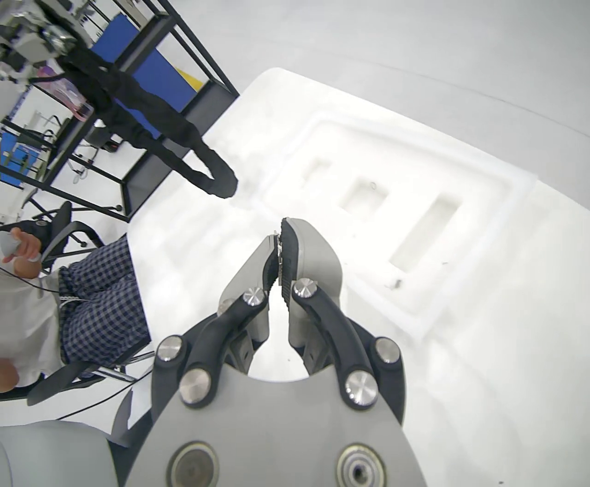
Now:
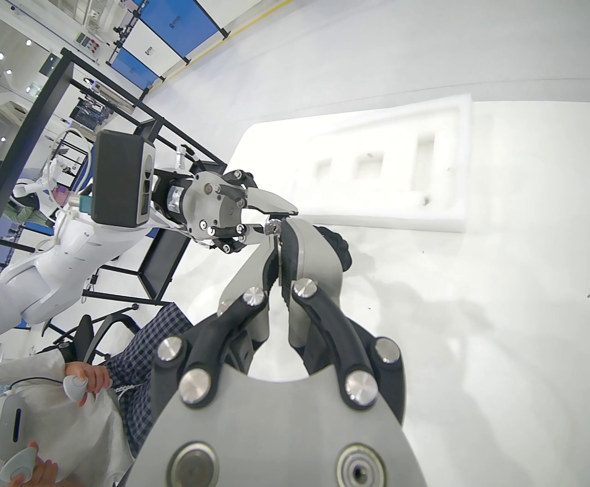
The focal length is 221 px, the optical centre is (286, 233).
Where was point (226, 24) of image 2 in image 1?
out of view
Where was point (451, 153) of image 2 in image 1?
[464, 241]
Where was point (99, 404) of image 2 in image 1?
[43, 303]
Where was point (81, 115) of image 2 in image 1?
out of view
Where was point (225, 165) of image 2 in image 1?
[235, 95]
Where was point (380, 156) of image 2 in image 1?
[383, 192]
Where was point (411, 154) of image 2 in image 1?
[419, 212]
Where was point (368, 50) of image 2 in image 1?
[457, 20]
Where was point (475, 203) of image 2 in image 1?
[458, 312]
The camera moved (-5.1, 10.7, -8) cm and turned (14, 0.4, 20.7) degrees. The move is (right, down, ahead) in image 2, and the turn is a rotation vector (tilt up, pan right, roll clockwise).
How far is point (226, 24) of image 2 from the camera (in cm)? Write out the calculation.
In image 1: out of view, so can't triangulate
Estimated depth ≈ 352.7 cm
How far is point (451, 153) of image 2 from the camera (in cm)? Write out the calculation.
In image 1: (464, 241)
Lens distortion: too large to triangulate
Estimated depth ≈ 29.6 cm
